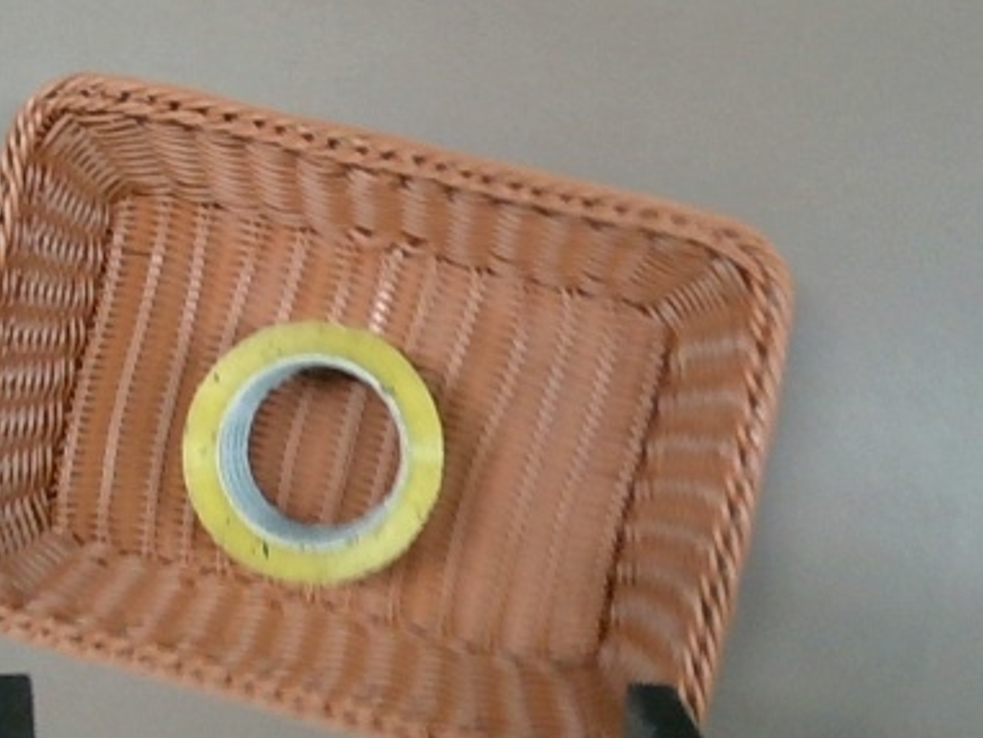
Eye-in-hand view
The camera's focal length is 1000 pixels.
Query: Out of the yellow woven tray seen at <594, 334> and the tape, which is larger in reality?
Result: yellow woven tray
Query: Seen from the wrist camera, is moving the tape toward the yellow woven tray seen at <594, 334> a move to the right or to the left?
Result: right
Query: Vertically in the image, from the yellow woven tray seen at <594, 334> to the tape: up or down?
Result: down
